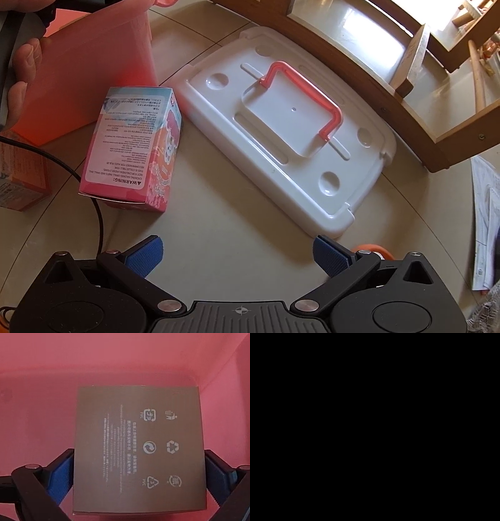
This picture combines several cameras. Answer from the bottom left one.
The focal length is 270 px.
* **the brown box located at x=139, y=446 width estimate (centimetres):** 6.2
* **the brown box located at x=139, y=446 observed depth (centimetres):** 12.5
